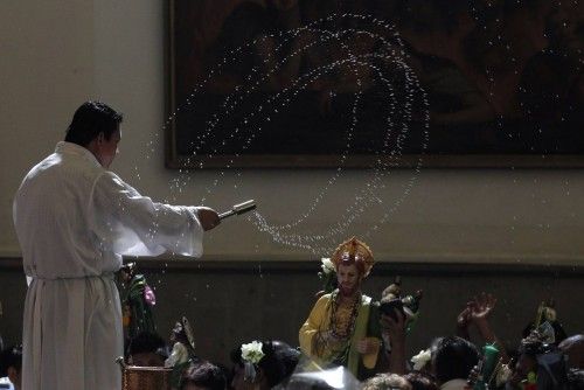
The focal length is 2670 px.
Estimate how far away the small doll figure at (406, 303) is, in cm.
1385.1
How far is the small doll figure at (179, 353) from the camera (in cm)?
1379.0
